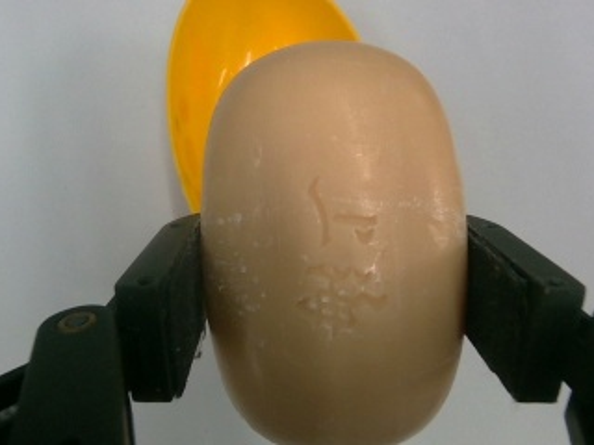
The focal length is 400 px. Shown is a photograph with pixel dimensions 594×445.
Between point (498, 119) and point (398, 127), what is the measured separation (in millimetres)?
151

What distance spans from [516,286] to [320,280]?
0.035m

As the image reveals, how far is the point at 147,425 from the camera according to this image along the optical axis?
0.591ft

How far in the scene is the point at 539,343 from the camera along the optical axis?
0.070m

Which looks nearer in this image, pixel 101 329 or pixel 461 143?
pixel 101 329

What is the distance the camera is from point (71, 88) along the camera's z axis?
191 millimetres

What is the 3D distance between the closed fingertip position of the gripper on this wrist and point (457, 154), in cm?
12.0

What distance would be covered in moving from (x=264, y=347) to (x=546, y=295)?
0.051 meters

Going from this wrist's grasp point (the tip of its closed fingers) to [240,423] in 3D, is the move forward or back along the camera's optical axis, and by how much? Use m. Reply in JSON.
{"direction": "forward", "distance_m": 0.071}

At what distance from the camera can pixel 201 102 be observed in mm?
186

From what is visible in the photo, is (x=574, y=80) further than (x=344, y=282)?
Yes

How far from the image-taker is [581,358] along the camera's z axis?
0.067m

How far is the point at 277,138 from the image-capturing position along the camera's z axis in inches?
3.04

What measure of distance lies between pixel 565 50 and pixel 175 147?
0.673 feet

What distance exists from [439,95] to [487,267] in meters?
0.145

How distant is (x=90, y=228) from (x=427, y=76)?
0.180 m

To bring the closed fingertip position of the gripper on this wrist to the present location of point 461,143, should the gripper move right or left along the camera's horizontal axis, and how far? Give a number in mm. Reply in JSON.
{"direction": "right", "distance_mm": 73}

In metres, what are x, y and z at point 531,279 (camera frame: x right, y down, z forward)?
(0.041, 0.010, 0.070)

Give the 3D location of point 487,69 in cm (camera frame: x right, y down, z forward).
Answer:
(9.7, -7.8, 20.5)

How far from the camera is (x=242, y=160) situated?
80 mm

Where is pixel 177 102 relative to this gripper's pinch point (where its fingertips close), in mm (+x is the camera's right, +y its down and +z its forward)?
(-64, -62, 74)

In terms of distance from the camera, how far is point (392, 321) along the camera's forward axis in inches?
3.03

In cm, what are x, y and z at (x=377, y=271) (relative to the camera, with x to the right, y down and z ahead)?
(1.5, 0.9, 7.6)

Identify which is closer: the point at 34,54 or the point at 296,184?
the point at 296,184

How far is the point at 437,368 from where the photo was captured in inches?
3.28
